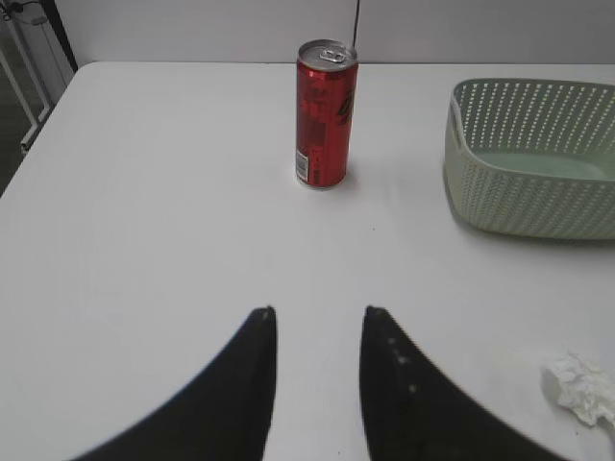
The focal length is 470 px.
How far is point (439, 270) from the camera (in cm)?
44.3
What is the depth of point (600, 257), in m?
0.451
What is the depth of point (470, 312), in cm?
41.1
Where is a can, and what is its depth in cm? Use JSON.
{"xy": [328, 64], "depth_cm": 41.8}
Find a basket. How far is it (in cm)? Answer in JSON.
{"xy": [513, 158], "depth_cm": 55.5}
